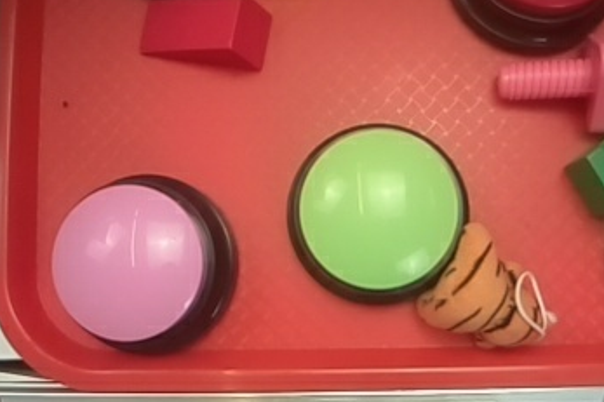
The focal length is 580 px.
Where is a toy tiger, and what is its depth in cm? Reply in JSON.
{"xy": [481, 307], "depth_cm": 25.7}
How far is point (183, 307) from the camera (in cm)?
26.2
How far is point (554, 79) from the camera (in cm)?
27.3
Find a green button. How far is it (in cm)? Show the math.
Location: (380, 207)
Endpoints: (289, 214), (467, 214)
Span in the image = 467 - 289 = 178 px
Physical span: about 8.2 cm
Depth = focal length * physical span / span in the image = 580 * 8.2 / 178 = 26.7 cm
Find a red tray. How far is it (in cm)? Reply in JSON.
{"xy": [28, 98], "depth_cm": 29.0}
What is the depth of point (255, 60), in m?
0.29
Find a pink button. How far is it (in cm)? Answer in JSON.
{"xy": [134, 263], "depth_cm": 25.6}
